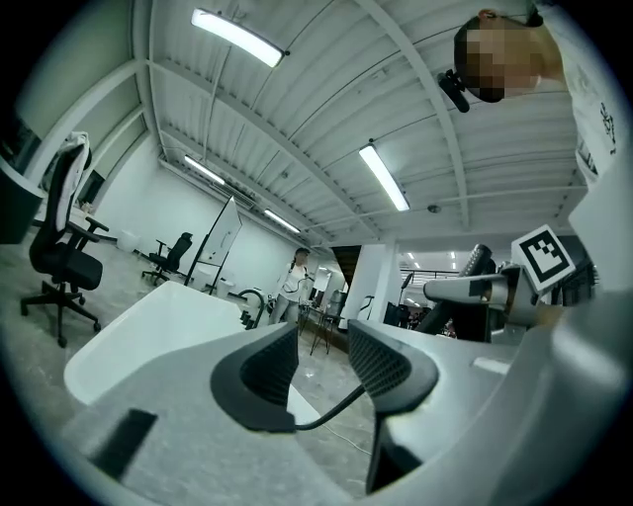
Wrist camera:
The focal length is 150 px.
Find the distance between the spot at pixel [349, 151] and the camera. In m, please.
The camera is 1.90 m from the spot at pixel [349, 151].
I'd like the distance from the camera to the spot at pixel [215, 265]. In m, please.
Estimated at 2.09 m.
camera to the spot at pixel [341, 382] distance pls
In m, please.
1.54 m from the camera.
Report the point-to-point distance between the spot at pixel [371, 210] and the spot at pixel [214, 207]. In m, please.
Straight line: 4.44 m.
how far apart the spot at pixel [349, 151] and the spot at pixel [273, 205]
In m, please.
It comes to 2.40 m.
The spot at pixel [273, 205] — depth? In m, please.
It's 3.64 m away.
